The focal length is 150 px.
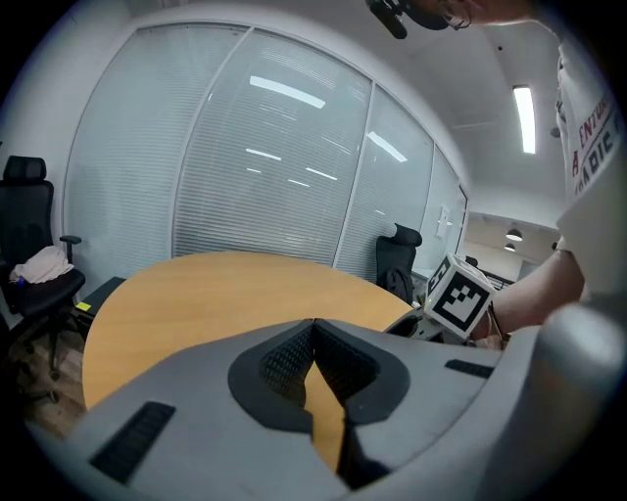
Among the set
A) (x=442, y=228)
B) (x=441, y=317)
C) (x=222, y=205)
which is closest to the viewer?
(x=441, y=317)

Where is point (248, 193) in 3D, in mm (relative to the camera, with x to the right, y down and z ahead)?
(-360, -309, 764)

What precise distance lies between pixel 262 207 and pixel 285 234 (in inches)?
8.43

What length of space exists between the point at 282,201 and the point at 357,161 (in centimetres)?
62.8

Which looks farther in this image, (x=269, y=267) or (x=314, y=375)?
(x=269, y=267)

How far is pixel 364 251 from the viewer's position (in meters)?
1.206

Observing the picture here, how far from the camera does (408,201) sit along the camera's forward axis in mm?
1290

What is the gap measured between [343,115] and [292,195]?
0.716 m

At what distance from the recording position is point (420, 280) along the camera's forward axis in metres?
1.280

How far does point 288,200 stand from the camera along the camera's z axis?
863mm

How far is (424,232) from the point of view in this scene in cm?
155.1

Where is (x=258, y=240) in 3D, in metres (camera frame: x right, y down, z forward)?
(-0.325, -0.048, 0.852)

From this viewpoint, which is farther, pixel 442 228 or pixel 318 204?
pixel 442 228

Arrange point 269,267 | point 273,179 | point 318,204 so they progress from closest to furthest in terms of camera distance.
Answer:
point 269,267 → point 273,179 → point 318,204

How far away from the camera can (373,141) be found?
97.8 centimetres

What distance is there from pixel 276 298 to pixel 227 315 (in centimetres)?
15.2

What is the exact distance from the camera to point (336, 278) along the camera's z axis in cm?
71.2

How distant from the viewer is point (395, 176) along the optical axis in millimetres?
1149

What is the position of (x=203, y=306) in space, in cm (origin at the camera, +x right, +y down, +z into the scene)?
(-25.4, 13.7, 28.5)

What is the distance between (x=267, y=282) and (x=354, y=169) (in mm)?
956

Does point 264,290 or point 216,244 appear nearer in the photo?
point 264,290

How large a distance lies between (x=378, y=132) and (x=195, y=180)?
135.9 cm

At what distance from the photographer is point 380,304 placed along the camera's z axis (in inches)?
20.25
